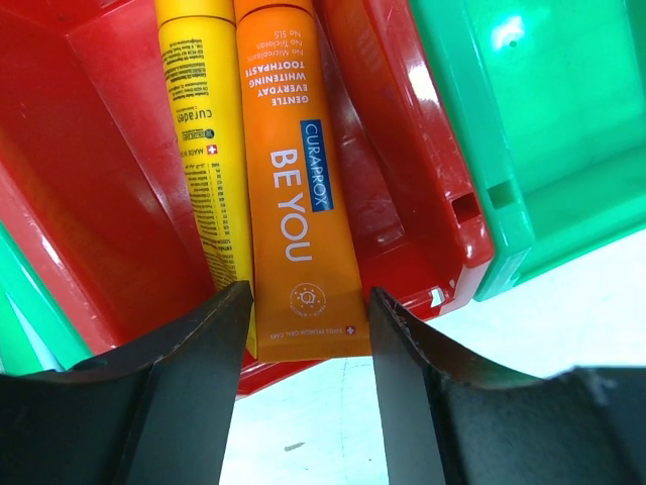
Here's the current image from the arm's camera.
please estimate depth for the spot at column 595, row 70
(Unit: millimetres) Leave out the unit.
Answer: 171
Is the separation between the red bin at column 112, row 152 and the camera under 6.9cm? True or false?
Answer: False.
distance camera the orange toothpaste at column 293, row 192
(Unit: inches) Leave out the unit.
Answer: 5.5
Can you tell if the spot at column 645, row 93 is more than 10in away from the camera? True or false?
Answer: False.
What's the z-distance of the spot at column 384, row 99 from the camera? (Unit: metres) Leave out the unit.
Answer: 0.123
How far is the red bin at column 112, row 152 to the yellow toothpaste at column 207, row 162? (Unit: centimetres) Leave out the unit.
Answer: 4.6
